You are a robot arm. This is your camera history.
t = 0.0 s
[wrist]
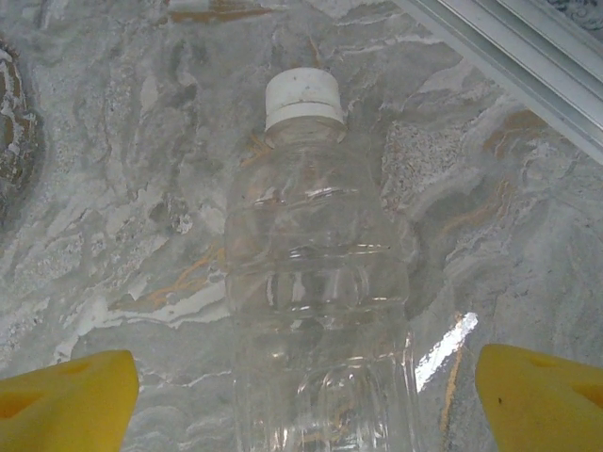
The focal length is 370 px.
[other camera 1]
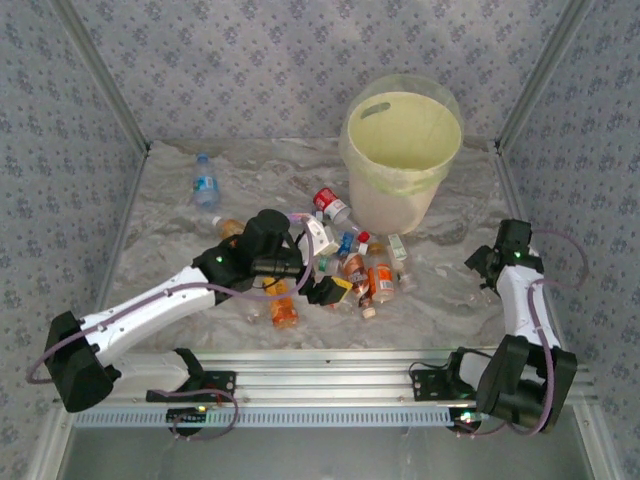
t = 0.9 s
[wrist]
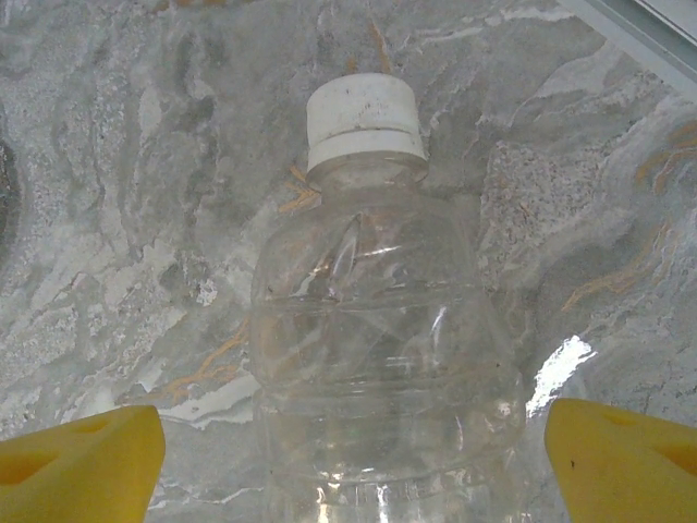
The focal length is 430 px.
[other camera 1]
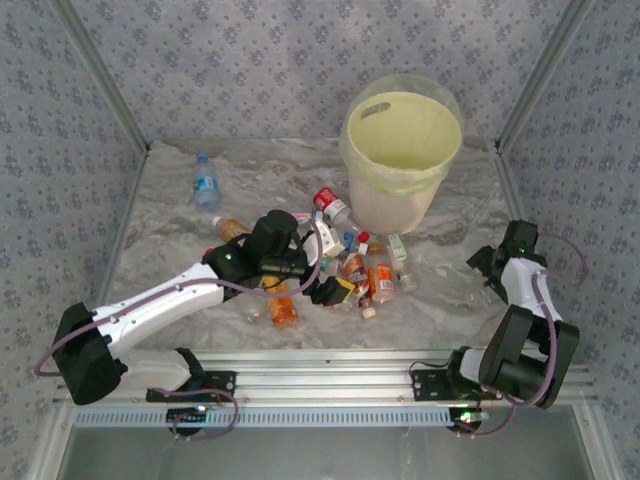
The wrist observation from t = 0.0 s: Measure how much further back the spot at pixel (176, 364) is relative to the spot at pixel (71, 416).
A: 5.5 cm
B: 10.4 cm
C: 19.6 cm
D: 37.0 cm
B
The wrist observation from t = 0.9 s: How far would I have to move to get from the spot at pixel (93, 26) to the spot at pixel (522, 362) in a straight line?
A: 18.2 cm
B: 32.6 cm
A
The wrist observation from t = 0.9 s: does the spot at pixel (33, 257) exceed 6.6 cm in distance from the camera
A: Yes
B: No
A
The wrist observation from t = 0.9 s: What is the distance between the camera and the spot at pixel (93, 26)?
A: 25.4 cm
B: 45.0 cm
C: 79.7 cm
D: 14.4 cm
D
